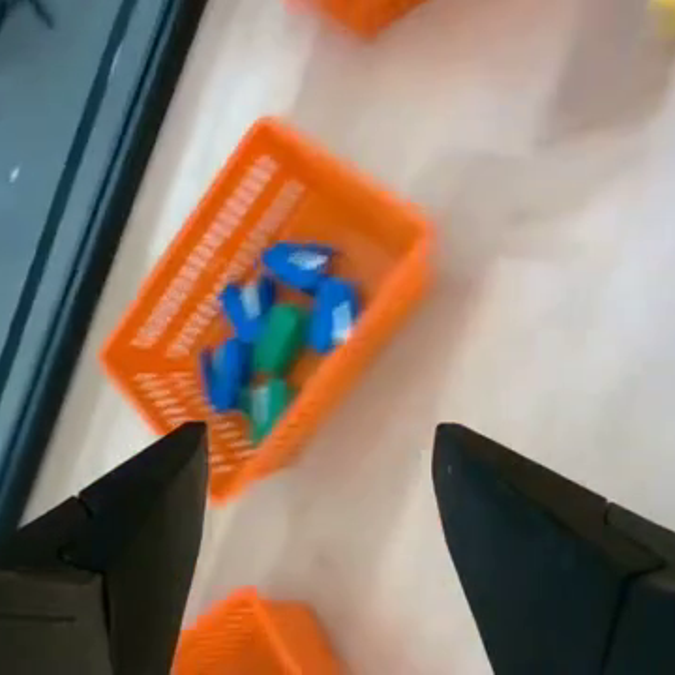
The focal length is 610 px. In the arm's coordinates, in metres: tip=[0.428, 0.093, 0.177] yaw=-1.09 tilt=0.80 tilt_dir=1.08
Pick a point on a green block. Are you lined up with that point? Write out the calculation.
Green block: pixel (284, 336)
Where the gripper would land, going straight down: (503, 490)
Gap right in the image ≈ -0.091 m
Gap up in the image ≈ 0.078 m
Image right, in the arm's axes = (cos(yaw), sin(yaw)) = (cos(-1.09), sin(-1.09)) = (0.462, -0.887)
Image up, in the arm's axes = (-sin(yaw), cos(yaw)) = (0.887, 0.462)
Move = gap right × image right + gap up × image up = -0.091 × (0.462, -0.887) + 0.078 × (0.887, 0.462) = (0.027, 0.117) m
Target = tip + move = (0.428, 0.093) + (0.027, 0.117) = (0.455, 0.210) m
Length of the move = √(0.027² + 0.117²) = 0.120 m
Lined up (within 0.02 m)? 0.120 ≥ 0.02, so no
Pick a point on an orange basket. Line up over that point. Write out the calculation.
Orange basket: pixel (284, 195)
Where the gripper would land, going straight down: (503, 490)
Gap right in the image ≈ -0.089 m
Gap up in the image ≈ 0.156 m
Image right, in the arm's axes = (cos(yaw), sin(yaw)) = (cos(-1.09), sin(-1.09)) = (0.462, -0.887)
Image up, in the arm's axes = (-sin(yaw), cos(yaw)) = (0.887, 0.462)
Move = gap right × image right + gap up × image up = -0.089 × (0.462, -0.887) + 0.156 × (0.887, 0.462) = (0.097, 0.151) m
Target = tip + move = (0.428, 0.093) + (0.097, 0.151) = (0.525, 0.244) m
Length of the move = √(0.097² + 0.151²) = 0.179 m
Lined up to begin with (within 0.02 m)? 0.179 ≥ 0.02, so no
